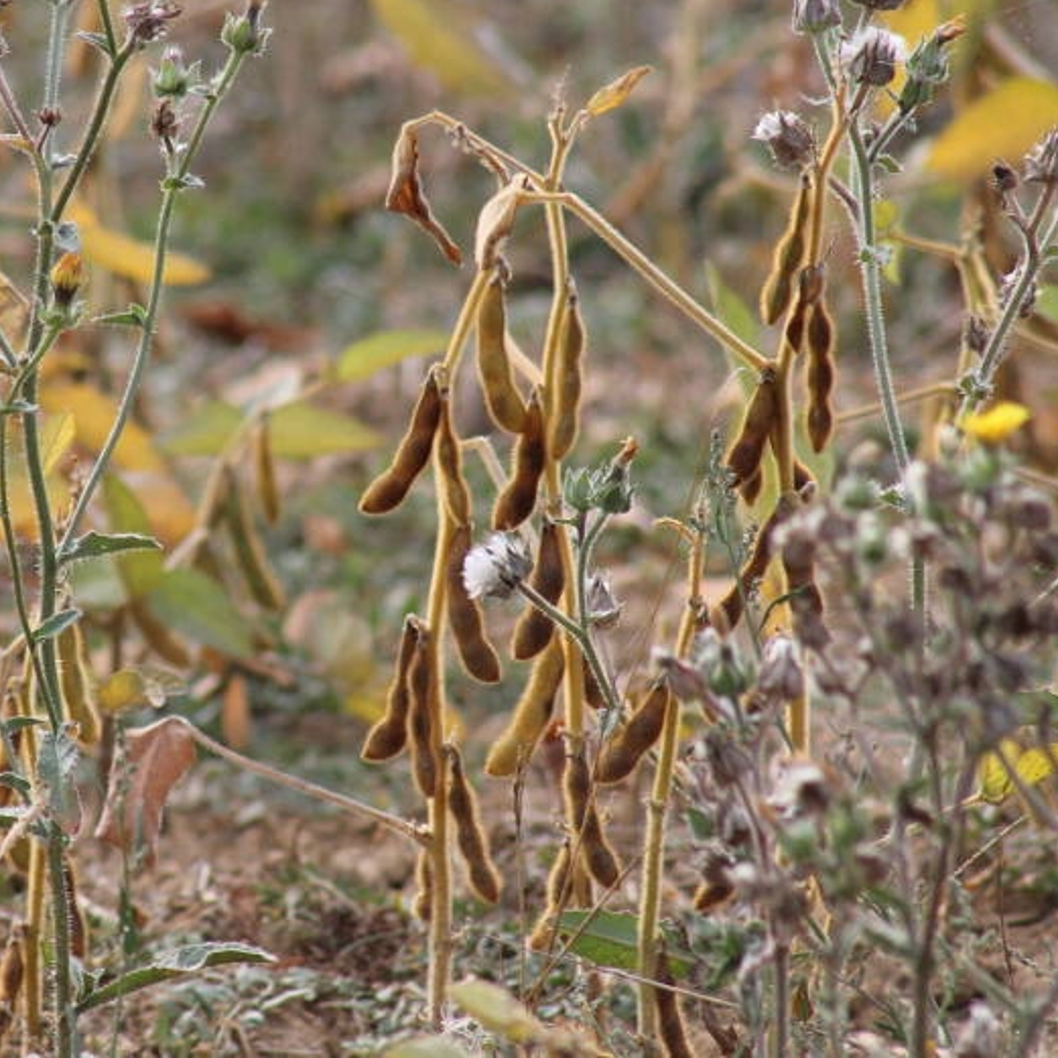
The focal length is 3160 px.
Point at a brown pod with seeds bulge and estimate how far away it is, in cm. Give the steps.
Location: (821, 374)
Endpoints: (819, 451), (821, 271)
Size in the image = sqrt((821 - 819)^2 + (451 - 271)^2) = 180 px
Physical size ≈ 5.0 cm
Distance from the camera = focal length * physical size / size in the image = 3160 * 5.0 / 180 = 87.8 cm
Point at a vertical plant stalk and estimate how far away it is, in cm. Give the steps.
Location: (667, 790)
Endpoints: (642, 1034), (695, 531)
Size in the image = sqrt((695 - 642)^2 + (1034 - 531)^2) = 506 px
Physical size ≈ 14.0 cm
Distance from the camera = focal length * physical size / size in the image = 3160 * 14.0 / 506 = 87.4 cm
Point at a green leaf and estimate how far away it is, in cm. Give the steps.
Location: (173, 969)
Endpoints: (76, 1000), (258, 947)
Size in the image = sqrt((258 - 76)^2 + (1000 - 947)^2) = 190 px
Physical size ≈ 5.3 cm
Distance from the camera = focal length * physical size / size in the image = 3160 * 5.3 / 190 = 88.1 cm
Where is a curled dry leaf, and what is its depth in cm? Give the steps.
Location: (147, 782)
Endpoints: (118, 845), (175, 717)
Size in the image = sqrt((175 - 118)^2 + (845 - 717)^2) = 140 px
Physical size ≈ 4.0 cm
Distance from the camera = focal length * physical size / size in the image = 3160 * 4.0 / 140 = 90.3 cm
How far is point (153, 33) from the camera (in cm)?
84.0
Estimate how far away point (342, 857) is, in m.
1.145
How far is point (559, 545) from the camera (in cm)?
90.1
